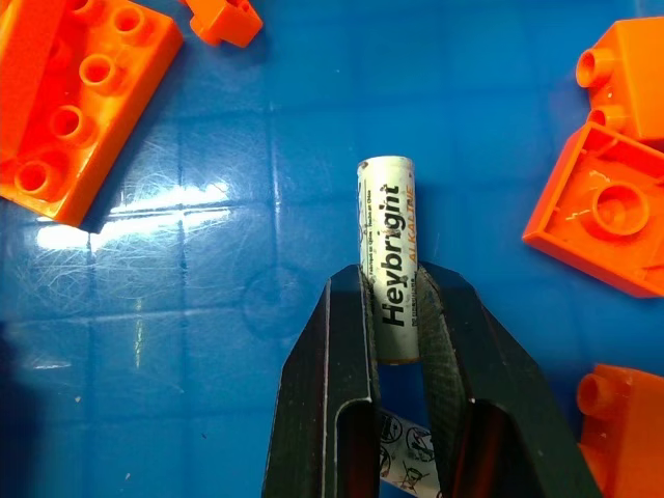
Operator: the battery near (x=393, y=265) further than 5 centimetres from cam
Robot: yep
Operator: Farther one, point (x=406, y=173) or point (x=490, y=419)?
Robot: point (x=406, y=173)
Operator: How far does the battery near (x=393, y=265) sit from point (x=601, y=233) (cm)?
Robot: 5.2
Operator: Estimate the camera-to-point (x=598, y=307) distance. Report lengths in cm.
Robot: 10.3
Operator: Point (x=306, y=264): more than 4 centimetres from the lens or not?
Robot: yep
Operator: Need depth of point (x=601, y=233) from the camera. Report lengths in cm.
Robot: 9.9
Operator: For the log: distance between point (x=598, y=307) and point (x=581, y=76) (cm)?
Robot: 6.4
